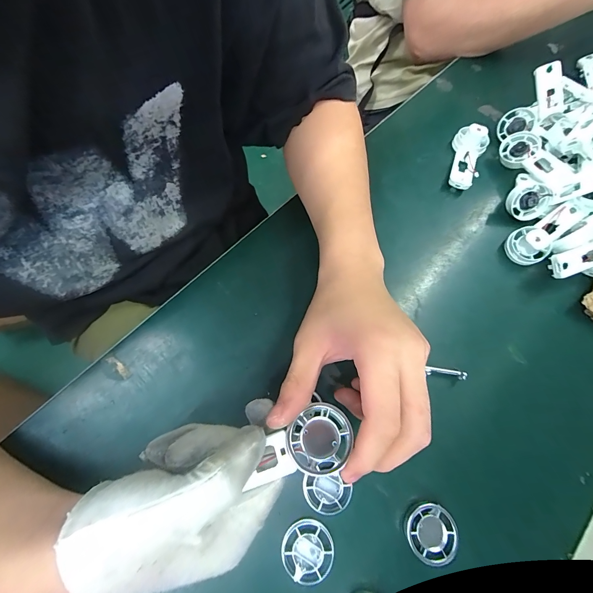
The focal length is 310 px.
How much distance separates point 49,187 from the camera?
0.840 feet

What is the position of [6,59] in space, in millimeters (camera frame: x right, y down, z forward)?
(-154, -126, 162)

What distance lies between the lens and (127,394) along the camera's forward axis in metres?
0.27

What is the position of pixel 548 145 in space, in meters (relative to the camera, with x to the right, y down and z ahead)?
(0.302, -0.182, 0.366)

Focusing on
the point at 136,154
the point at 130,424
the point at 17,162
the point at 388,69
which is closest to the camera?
the point at 17,162

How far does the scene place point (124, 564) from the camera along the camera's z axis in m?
0.14

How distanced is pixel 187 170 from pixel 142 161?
50mm

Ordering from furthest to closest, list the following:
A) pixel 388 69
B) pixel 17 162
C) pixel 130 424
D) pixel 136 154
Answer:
pixel 388 69 → pixel 136 154 → pixel 130 424 → pixel 17 162

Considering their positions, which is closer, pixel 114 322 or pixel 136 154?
pixel 136 154

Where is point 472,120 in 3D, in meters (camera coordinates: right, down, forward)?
(0.250, -0.251, 0.434)

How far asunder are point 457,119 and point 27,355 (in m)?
1.48

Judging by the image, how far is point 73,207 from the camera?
11.61 inches

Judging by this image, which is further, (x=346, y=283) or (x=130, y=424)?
(x=130, y=424)

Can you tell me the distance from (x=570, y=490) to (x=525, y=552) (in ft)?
0.22

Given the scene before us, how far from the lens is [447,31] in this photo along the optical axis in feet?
1.51

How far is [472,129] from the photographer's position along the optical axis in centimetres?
37.8

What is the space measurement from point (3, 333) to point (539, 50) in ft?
5.40

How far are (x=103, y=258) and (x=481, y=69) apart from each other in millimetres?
593

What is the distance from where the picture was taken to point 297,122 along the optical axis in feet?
1.04

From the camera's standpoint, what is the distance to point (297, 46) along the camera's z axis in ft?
0.85

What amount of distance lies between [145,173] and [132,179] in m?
0.01

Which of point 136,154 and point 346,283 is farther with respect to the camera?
point 136,154

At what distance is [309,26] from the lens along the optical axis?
25.6 cm
